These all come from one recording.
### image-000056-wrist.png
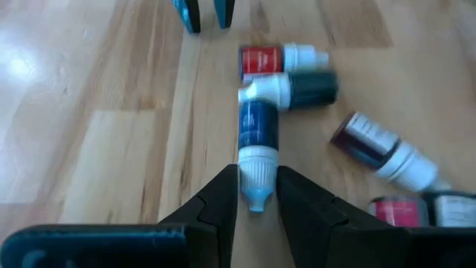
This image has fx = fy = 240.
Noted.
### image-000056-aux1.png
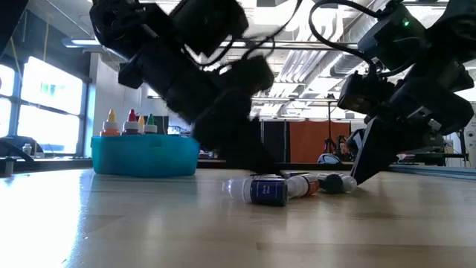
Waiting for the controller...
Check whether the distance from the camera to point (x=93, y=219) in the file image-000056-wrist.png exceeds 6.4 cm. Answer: Yes.
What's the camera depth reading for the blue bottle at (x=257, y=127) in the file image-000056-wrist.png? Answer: Roughly 10.9 cm.
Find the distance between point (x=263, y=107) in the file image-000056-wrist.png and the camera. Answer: Roughly 11.3 cm.
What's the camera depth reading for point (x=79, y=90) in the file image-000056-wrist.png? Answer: Roughly 14.4 cm.
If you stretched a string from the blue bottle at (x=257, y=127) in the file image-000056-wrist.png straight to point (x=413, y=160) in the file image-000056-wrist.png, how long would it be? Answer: Roughly 6.8 cm.
